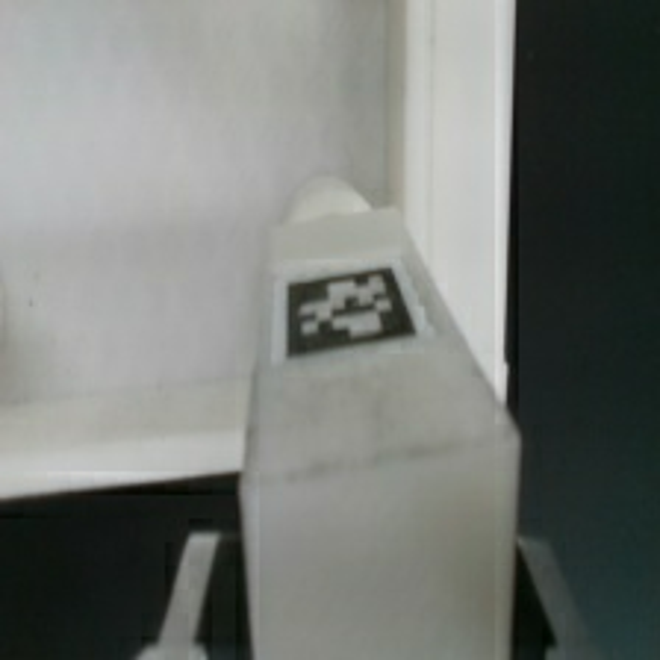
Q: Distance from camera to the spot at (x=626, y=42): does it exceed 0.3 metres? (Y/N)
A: N.
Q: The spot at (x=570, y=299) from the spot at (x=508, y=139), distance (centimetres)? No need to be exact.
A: 5
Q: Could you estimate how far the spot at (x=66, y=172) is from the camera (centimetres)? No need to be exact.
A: 14
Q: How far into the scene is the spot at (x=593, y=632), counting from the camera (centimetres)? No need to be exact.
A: 17
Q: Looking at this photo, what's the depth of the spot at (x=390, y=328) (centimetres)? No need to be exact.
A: 7
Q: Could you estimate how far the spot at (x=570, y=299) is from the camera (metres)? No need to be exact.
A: 0.15
